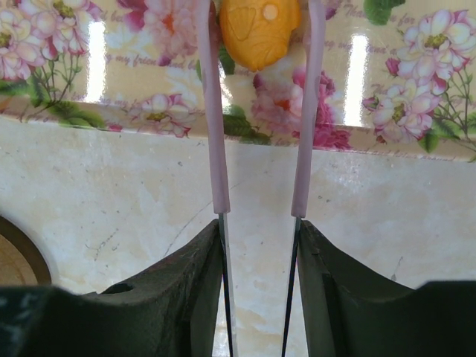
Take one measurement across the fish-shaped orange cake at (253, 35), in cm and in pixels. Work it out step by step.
True span ≈ 3.0 cm
Edge pixels: (222, 35), (289, 35)
Span in the image = 289 - 222 = 67 px
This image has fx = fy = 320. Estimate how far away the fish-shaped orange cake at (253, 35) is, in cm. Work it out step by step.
Depth = focal length * true span / span in the image = 320 * 3.0 / 67 = 14.3 cm
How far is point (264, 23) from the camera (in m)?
0.143
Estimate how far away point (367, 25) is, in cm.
15.8
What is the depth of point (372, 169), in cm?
19.0
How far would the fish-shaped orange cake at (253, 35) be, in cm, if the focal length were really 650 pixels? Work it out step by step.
Depth = focal length * true span / span in the image = 650 * 3.0 / 67 = 29.1 cm
